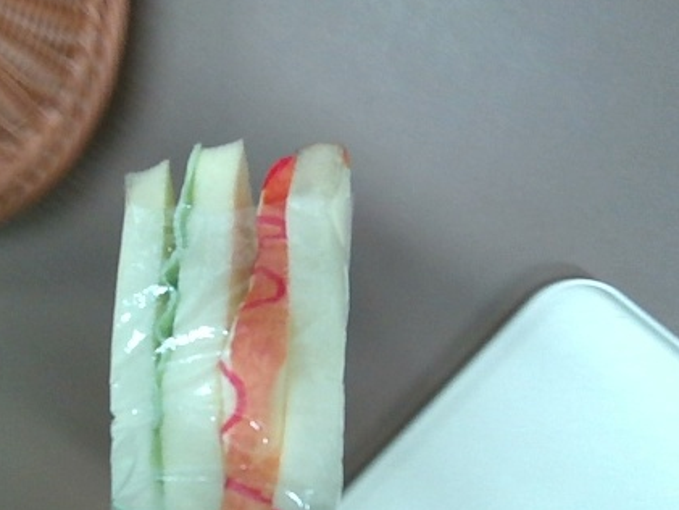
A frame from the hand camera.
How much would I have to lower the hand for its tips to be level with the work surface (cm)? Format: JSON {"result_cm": 24.3}
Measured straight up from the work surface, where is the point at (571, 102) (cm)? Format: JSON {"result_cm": 0.0}
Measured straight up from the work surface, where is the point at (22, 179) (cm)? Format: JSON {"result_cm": 5.5}
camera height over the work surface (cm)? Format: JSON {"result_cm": 37.8}
